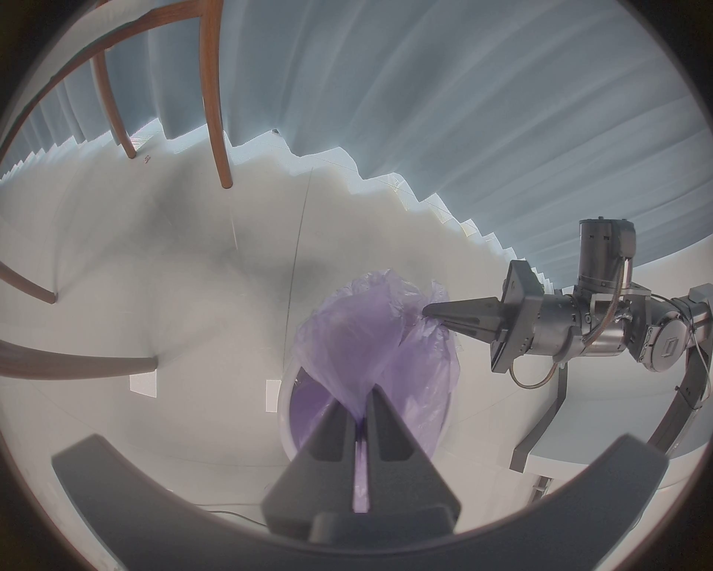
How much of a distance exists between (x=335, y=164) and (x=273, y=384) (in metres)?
0.59

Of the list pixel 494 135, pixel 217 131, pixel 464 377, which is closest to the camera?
pixel 217 131

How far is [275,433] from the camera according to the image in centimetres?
32.0

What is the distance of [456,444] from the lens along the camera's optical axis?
49.6 cm

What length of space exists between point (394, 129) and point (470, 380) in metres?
0.78

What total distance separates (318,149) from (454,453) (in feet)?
3.41

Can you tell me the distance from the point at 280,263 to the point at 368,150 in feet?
1.13

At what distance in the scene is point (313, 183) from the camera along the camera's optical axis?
18.63 inches

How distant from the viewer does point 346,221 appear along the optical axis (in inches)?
19.31

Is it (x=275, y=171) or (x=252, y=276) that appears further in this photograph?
(x=275, y=171)

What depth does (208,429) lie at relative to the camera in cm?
26.4

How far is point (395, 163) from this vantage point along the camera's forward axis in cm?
50.0

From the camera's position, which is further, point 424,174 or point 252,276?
point 424,174

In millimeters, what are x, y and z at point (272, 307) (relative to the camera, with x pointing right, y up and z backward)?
(-173, -44, -375)

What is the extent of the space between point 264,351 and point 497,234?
0.99 meters

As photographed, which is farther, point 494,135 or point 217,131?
point 494,135

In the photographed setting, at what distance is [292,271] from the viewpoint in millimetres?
407

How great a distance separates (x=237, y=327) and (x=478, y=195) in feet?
2.52

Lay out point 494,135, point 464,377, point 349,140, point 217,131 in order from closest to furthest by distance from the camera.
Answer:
point 217,131 → point 494,135 → point 349,140 → point 464,377

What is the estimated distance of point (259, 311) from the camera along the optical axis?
36.2 centimetres

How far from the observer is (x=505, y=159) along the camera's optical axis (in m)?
0.41

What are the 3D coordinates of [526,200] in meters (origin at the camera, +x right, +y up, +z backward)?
(0.596, 0.302, -0.503)

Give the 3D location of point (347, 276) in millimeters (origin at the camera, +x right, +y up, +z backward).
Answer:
(-22, 24, -463)
